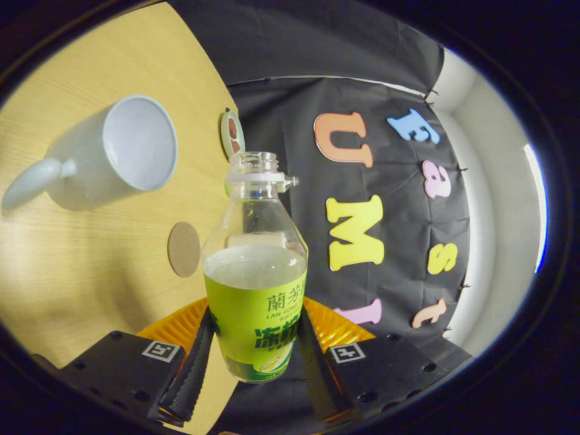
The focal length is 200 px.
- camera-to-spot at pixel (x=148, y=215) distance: 23.4cm
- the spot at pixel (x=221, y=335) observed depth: 10.0cm
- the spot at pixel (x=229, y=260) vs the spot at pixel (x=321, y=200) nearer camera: the spot at pixel (x=229, y=260)
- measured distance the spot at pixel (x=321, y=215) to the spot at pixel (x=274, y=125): 49.4cm
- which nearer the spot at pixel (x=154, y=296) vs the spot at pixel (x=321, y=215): the spot at pixel (x=154, y=296)
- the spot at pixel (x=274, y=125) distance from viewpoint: 77.7cm
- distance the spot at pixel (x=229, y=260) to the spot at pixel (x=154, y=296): 23.4cm
